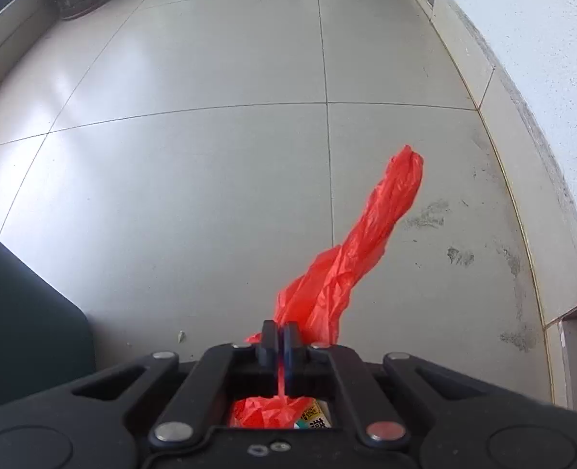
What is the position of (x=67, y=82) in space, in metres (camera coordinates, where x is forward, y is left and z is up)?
(0.722, 0.545, 0.382)

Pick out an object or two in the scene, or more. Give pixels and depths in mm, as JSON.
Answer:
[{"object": "red bag", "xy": [357, 253], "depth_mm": 134}, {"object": "floor", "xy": [193, 158], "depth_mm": 530}]

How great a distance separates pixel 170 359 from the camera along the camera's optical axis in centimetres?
8.6

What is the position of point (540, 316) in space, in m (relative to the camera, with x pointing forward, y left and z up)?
(0.365, -0.314, -0.099)

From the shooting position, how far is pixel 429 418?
0.202 ft

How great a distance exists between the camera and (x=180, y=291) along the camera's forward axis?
42.1 centimetres

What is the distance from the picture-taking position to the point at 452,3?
0.59 metres

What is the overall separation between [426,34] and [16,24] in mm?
1288

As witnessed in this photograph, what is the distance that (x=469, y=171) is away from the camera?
48.3 centimetres

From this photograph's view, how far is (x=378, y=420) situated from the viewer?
60 millimetres

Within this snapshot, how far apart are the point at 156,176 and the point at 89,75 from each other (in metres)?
0.46

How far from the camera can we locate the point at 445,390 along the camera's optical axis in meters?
0.07

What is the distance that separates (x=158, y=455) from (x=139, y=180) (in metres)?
0.53

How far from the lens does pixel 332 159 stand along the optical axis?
19.98 inches

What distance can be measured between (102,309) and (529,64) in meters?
0.67

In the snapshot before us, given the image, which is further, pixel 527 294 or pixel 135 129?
pixel 135 129

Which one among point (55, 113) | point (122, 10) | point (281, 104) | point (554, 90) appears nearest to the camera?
point (554, 90)

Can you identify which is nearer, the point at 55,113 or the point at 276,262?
the point at 276,262
